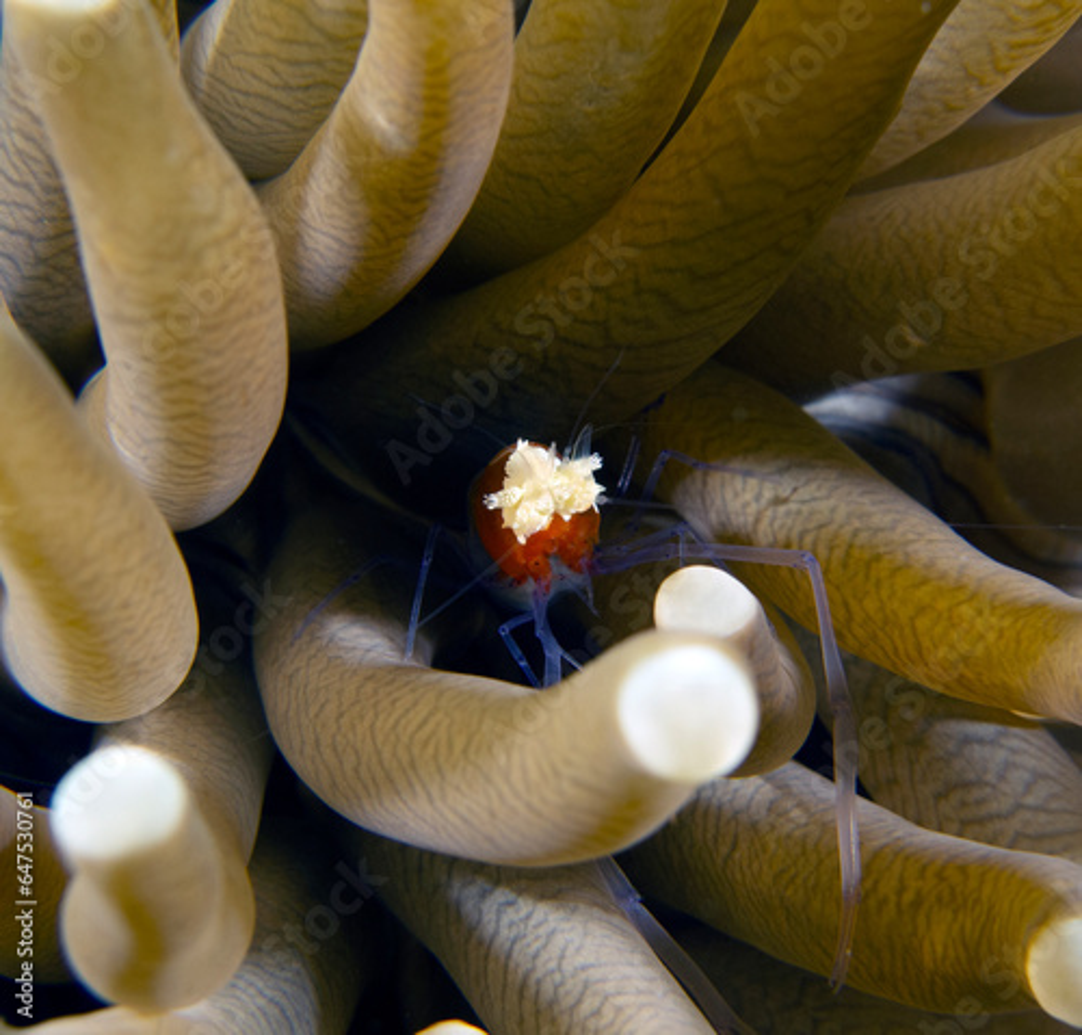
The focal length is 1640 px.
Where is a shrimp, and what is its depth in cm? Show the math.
Position in the image: (565, 557)
Opposite edges: (509, 449), (847, 964)
Size in pixels = sqrt((847 - 509)^2 + (964 - 449)^2) = 616 px
True size: about 2.1 cm
Depth = focal length * true size / size in pixels = 1640 * 2.1 / 616 = 5.6 cm
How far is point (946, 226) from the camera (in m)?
0.05
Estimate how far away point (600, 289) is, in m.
0.04
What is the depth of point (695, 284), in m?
0.04
